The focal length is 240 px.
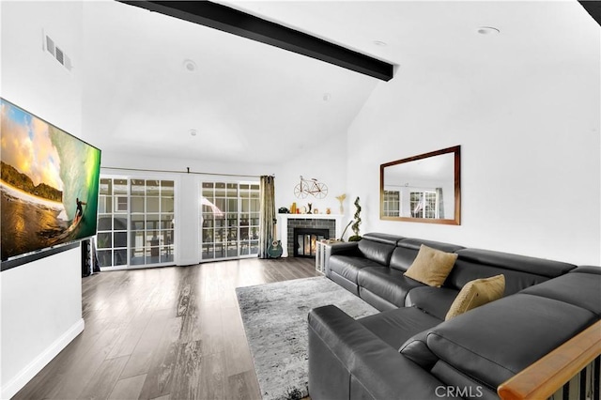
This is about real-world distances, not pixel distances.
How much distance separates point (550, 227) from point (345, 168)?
3455mm

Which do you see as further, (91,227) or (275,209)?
(275,209)

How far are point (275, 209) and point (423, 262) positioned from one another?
3.77 meters

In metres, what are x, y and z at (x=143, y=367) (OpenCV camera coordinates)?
(-1.22, 1.30, 1.86)

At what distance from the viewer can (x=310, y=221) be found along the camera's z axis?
18.2 ft

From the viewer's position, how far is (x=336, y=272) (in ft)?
12.0

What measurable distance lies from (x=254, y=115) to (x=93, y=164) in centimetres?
233

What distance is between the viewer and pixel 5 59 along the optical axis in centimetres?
153

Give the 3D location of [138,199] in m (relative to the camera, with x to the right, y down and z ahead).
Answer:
(-3.23, -0.01, 4.79)

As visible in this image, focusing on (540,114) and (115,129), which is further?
(115,129)

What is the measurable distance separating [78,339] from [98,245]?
292cm

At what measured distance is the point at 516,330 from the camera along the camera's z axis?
885 mm

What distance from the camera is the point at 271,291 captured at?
339 cm

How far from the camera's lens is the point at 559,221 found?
2.16m

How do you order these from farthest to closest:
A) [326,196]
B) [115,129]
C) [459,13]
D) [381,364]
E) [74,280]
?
[326,196] > [115,129] > [74,280] > [459,13] > [381,364]

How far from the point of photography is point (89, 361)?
1.93 m

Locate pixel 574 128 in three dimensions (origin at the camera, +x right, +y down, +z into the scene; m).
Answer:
(2.34, -0.62, 2.06)

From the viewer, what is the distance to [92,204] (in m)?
2.44

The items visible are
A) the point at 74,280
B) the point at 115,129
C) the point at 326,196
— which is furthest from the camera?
the point at 326,196

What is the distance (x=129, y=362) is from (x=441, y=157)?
394 cm

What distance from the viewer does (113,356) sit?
2.00 m

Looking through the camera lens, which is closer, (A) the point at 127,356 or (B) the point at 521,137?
(A) the point at 127,356

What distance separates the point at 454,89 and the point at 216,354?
12.8 feet
